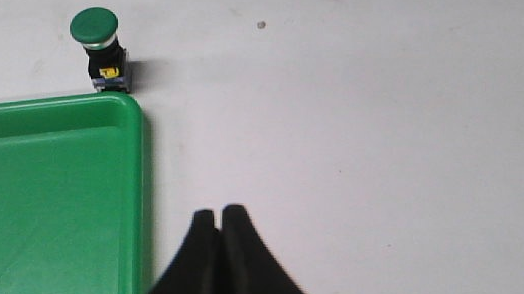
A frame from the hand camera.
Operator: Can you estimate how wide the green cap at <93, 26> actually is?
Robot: 3.7cm
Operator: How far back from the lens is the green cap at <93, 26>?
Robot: 38.5cm
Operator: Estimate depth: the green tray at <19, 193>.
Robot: 39.1cm
